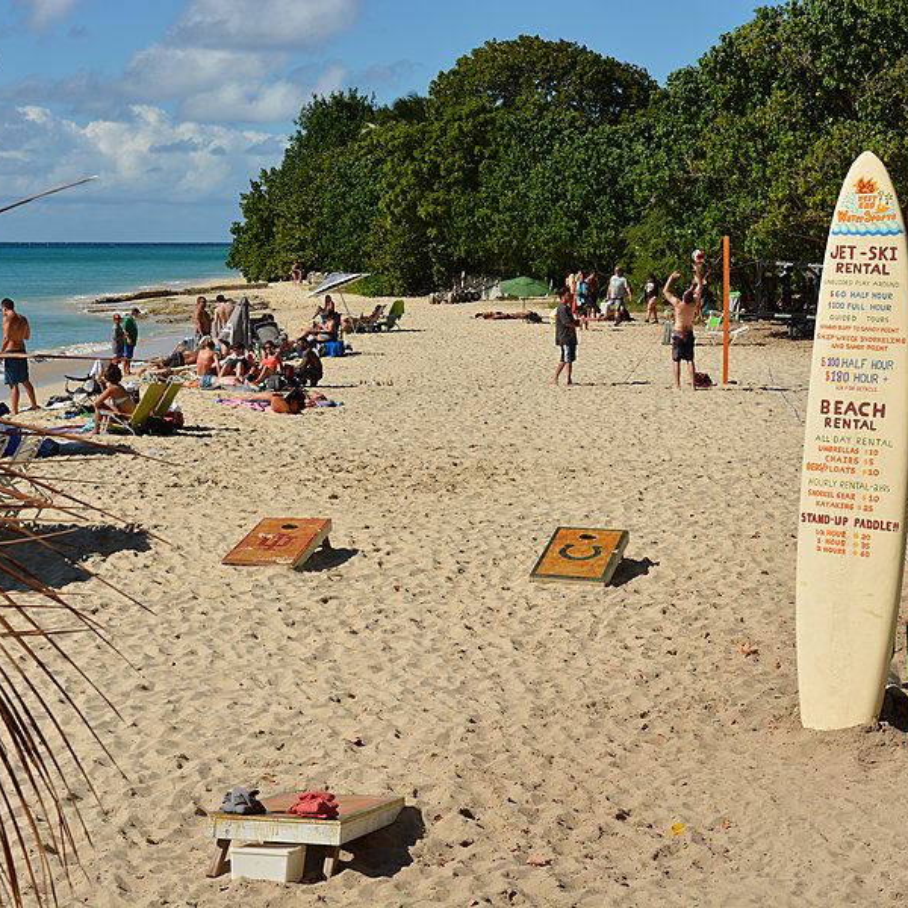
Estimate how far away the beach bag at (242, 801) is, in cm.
585.9
